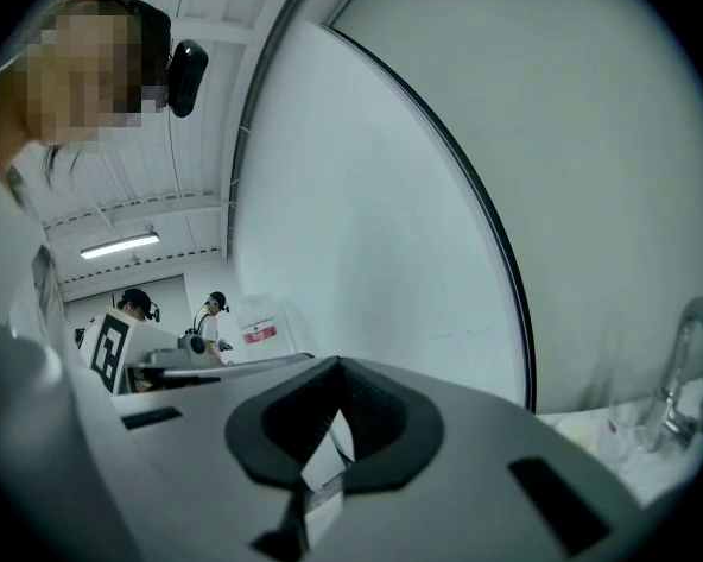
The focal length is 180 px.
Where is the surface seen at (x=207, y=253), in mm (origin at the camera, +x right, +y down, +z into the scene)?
(-2948, -527, 3055)

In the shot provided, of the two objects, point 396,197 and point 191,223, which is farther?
point 191,223

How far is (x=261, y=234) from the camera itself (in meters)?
1.164

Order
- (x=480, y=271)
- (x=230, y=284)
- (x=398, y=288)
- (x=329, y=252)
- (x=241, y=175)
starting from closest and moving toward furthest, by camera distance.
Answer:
(x=480, y=271) → (x=398, y=288) → (x=329, y=252) → (x=241, y=175) → (x=230, y=284)

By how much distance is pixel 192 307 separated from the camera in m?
2.705

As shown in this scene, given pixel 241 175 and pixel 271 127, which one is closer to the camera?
pixel 271 127

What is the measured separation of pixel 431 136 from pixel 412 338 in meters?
0.432

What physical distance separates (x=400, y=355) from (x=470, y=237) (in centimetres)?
32.9

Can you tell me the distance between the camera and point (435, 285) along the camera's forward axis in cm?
33.7

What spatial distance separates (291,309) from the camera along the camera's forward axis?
98.3cm

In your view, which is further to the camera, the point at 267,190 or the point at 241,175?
the point at 241,175

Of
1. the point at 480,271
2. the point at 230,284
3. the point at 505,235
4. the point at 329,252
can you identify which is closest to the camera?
the point at 505,235

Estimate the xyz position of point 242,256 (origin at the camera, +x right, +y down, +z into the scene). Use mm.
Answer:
(-1342, -298, 2002)

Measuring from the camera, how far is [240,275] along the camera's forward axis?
253.3 cm

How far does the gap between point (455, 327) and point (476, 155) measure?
0.314m

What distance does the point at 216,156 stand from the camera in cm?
128.3

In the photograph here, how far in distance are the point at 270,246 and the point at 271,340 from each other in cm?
56.9

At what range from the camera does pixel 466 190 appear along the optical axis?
253 mm

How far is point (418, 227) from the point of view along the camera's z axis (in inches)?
13.21

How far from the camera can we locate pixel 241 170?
55.29 inches

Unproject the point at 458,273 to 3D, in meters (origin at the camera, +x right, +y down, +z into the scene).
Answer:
(0.194, -0.011, 0.296)

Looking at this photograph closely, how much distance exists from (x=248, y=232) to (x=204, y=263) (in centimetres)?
251.6

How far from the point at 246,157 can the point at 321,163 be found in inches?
50.46
